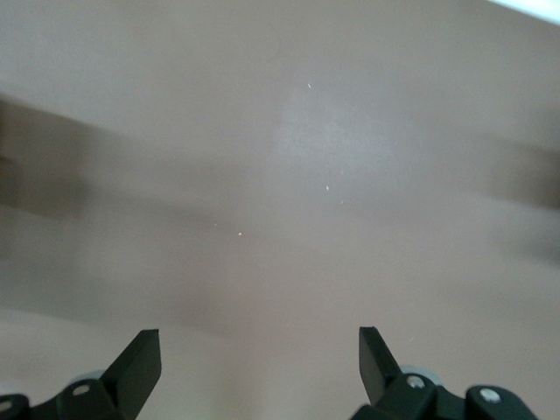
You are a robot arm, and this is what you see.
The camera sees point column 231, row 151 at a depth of 572 mm.
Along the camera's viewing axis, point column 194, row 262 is 606 mm out.
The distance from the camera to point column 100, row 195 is 574 mm.
